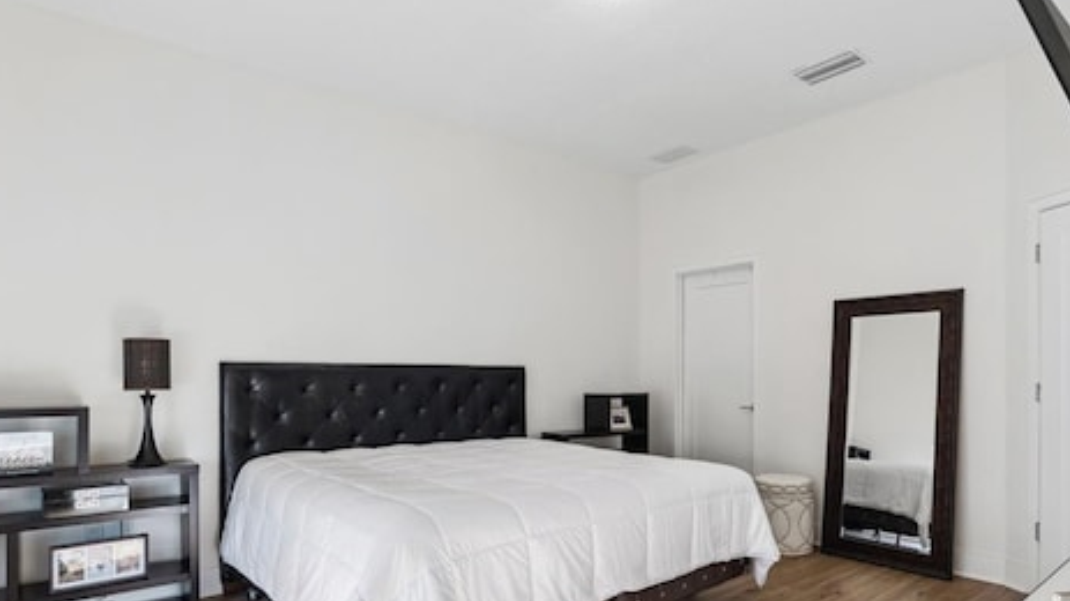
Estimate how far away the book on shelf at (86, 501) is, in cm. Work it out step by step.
Opposite edges: (42, 504), (131, 496)
Real size ≈ 39.5 cm
Size in the image = √((131 − 42)² + (504 − 496)²) = 89 px
Focal length ≈ 650 px
Distance from the camera = focal length × real size ÷ size in the image = 650 × 39.5 ÷ 89 = 288.5 cm
